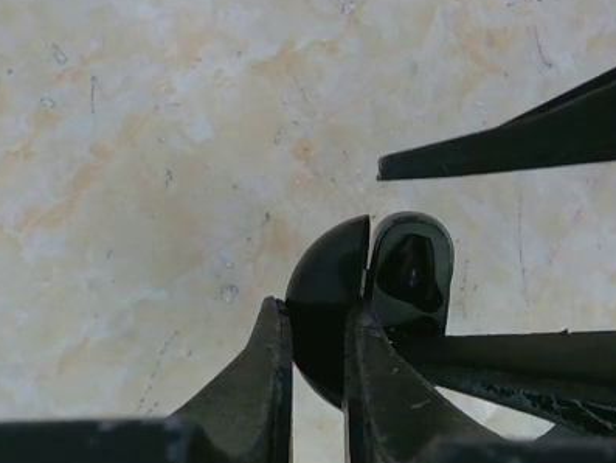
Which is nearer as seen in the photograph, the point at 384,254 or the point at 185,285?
the point at 384,254

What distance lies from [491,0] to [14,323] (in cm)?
31.5

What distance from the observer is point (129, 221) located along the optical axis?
304 millimetres

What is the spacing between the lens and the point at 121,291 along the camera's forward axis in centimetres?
30.0

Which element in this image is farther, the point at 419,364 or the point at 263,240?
the point at 263,240

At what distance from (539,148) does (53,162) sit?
25.2cm

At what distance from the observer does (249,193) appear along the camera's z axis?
1.043ft

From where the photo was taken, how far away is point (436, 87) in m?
0.35

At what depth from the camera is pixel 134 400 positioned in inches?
11.69

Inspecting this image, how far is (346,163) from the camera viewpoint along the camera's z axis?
1.083 ft

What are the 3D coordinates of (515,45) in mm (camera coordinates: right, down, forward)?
(124, -111, 359)

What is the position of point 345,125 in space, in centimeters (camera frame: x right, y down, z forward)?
(2.0, -5.8, 33.2)

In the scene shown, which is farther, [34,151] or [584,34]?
[584,34]

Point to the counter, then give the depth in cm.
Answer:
[128,52], 31.1 cm

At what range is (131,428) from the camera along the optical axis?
0.04 meters

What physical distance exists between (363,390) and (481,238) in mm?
267

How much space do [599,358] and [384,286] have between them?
1.96 inches

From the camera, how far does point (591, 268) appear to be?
1.170ft
